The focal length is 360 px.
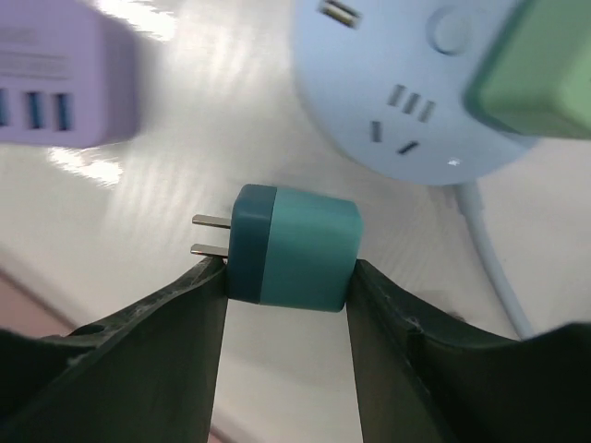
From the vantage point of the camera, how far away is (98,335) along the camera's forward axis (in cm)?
6.8

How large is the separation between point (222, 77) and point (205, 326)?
101 millimetres

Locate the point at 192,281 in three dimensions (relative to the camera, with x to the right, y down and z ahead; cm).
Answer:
(-3.0, 1.9, 11.0)

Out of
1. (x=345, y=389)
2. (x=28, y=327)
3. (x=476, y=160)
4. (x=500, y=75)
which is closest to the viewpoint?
(x=500, y=75)

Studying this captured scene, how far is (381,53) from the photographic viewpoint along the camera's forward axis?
12.4cm

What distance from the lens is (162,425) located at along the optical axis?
0.256 ft

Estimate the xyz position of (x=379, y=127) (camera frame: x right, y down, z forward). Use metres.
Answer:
(0.032, -0.033, 0.132)

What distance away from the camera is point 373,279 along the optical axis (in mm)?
111

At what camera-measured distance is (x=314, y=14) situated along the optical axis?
0.120m

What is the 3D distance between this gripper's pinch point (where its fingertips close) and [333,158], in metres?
0.052

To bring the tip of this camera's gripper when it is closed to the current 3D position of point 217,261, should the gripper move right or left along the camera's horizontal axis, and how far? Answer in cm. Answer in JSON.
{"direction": "left", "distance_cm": 2.5}

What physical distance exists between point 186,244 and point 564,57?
0.504ft

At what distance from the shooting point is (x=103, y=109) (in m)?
0.126

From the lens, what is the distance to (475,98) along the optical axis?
4.94 inches

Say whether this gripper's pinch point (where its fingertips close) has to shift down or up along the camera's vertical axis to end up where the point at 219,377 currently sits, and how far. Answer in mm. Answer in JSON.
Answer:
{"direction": "down", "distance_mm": 67}

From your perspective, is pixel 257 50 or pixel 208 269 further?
pixel 257 50

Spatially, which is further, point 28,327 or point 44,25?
point 28,327

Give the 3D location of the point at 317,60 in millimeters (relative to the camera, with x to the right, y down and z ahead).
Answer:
(8, -54, 124)

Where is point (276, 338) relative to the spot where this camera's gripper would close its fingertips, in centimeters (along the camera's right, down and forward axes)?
(-0.6, 4.4, 4.1)

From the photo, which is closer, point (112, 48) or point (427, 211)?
point (112, 48)

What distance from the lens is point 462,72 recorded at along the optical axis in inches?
4.99

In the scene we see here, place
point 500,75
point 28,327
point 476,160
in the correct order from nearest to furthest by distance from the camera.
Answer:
point 500,75 < point 476,160 < point 28,327

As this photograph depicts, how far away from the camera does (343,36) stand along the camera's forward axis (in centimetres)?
12.2

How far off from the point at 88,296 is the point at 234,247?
0.102m

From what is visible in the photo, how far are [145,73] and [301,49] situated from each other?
70 millimetres

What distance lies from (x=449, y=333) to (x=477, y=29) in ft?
0.350

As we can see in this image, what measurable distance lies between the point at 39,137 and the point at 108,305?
0.294 feet
